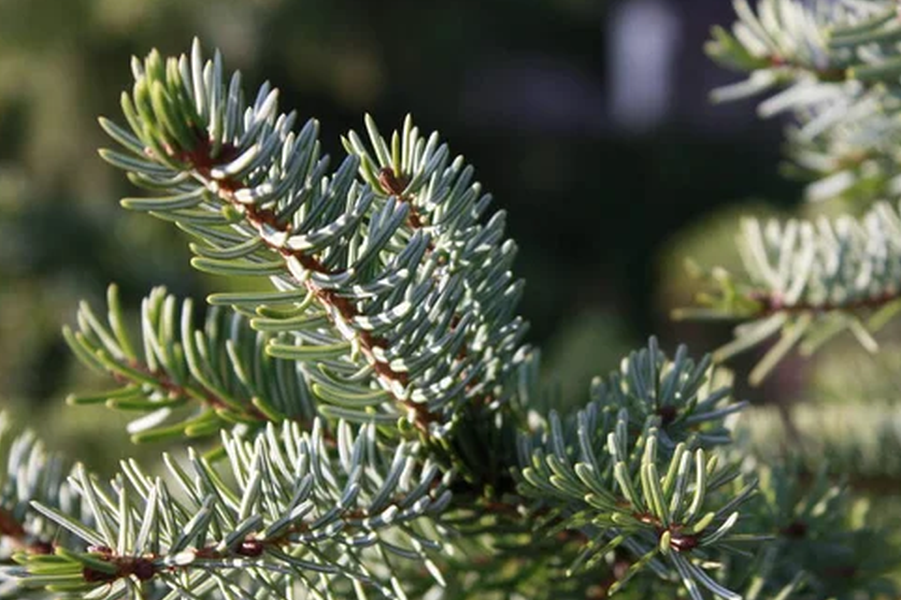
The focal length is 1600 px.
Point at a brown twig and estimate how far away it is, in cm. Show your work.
Location: (303, 279)
Endpoints: (195, 133), (434, 421)
Apparent size = √((434 − 195)² + (421 − 133)²) = 374 px
Actual size ≈ 6.8 cm
Distance = focal length × actual size / apparent size = 1600 × 6.8 / 374 = 29.1 cm
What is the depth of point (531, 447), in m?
0.323
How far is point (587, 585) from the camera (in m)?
0.359
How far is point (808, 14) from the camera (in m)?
0.422
